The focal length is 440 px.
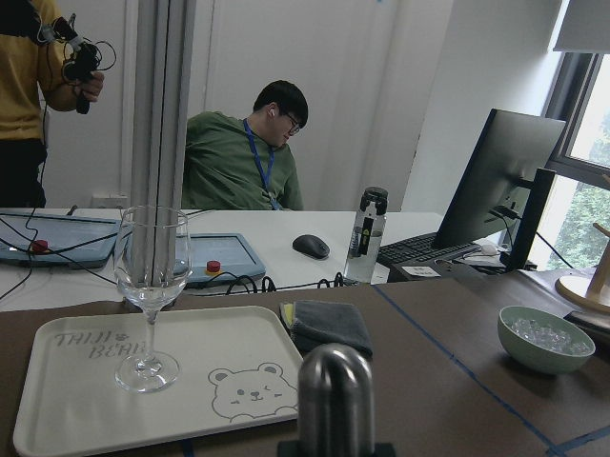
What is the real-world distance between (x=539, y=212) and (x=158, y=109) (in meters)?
0.922

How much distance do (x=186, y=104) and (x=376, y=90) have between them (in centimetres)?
191.3

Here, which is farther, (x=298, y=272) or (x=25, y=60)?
(x=25, y=60)

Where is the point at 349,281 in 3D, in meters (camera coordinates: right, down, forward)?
(0.104, 0.120, 1.055)

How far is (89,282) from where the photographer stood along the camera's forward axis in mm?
892

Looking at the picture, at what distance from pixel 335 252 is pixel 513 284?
18.52 inches

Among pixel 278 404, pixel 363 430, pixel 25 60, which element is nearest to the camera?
pixel 363 430

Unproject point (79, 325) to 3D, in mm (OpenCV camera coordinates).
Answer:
(-293, 122, 574)

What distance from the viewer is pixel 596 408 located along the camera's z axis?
1.950ft

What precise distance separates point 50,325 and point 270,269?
0.576 meters

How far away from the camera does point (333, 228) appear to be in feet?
4.745

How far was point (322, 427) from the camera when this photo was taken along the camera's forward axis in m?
0.135

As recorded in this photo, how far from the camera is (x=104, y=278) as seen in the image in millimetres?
914

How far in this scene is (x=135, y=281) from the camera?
457mm

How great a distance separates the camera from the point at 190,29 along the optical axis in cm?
50.9

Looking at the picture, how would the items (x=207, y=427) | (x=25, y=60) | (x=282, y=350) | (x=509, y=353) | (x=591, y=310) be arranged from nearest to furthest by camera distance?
1. (x=207, y=427)
2. (x=282, y=350)
3. (x=509, y=353)
4. (x=591, y=310)
5. (x=25, y=60)

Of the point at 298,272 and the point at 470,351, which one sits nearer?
the point at 470,351

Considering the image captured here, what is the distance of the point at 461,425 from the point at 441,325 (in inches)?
9.18

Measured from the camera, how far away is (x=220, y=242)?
1.130 m

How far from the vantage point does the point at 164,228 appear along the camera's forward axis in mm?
467

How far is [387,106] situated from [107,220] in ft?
5.167

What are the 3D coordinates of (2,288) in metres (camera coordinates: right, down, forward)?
(-0.563, 0.108, 0.820)

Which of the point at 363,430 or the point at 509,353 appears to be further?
the point at 509,353
